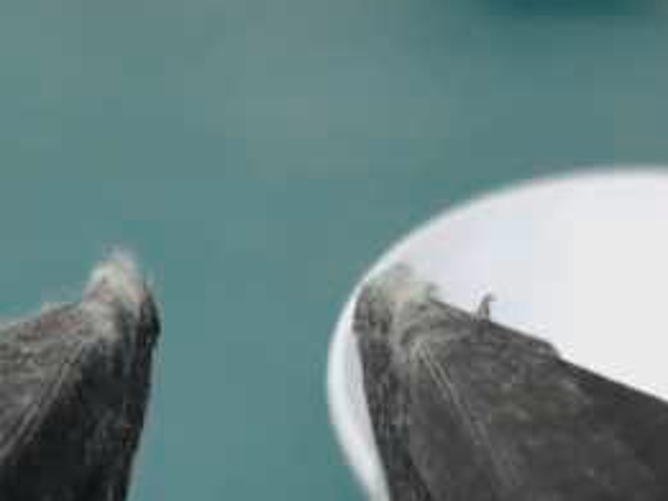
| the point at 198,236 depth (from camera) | 0.552 m. |
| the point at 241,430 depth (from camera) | 0.476 m. |
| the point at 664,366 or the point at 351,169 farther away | The point at 351,169. |
